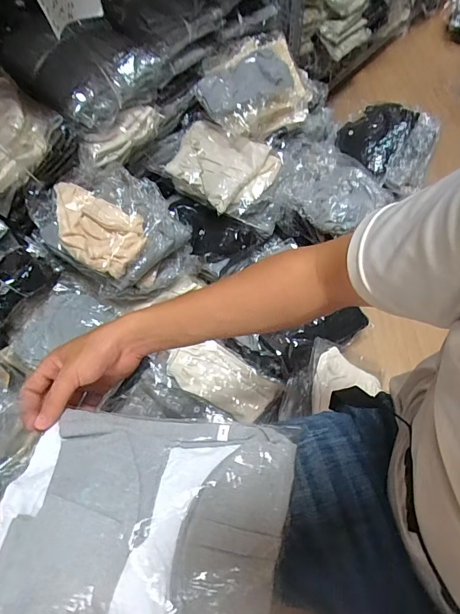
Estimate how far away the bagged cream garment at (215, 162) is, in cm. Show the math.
Edge pixels: (182, 135), (270, 185)
Physical span ≈ 25.0 cm
Span in pixels = sqrt((270 - 182)^2 + (185 - 135)^2) = 101 px
Focal length ≈ 390 px
Distance from the camera = focal length * physical span / span in pixels = 390 * 25.0 / 101 = 96.5 cm
